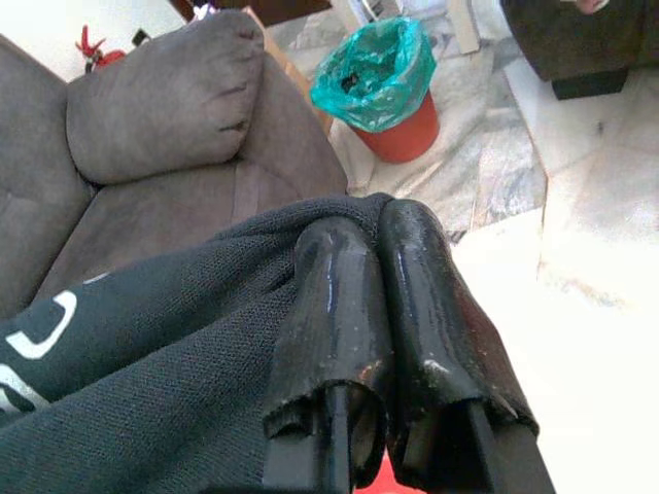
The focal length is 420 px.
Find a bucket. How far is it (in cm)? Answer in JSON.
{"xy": [408, 139], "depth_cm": 99.1}
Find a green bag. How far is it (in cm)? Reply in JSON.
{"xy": [351, 77], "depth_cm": 103.6}
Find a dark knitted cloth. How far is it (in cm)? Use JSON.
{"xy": [145, 386], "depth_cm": 9.3}
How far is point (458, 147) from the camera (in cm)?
101.0
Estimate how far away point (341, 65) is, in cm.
101.5
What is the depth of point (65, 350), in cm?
11.4
